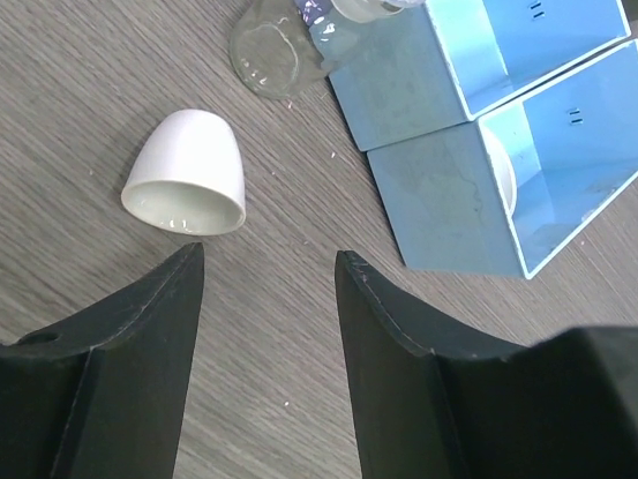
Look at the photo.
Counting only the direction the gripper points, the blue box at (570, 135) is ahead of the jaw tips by 154mm.
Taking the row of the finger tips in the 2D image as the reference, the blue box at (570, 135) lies above it.
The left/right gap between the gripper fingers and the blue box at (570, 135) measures 203mm right.
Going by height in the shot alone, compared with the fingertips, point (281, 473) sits lower.
